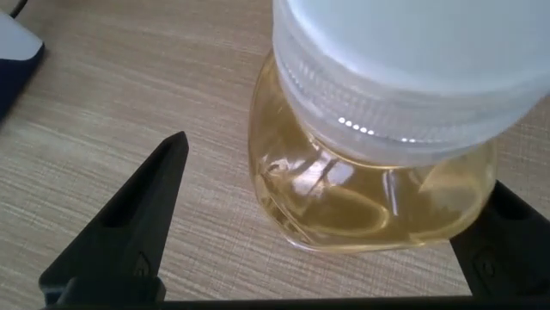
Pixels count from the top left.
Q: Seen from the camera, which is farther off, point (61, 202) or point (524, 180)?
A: point (61, 202)
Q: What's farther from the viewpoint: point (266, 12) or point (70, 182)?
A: point (266, 12)
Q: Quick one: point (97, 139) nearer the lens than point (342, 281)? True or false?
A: false
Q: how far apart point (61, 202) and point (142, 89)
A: 0.111 meters
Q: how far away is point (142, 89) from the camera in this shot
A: 0.248 meters
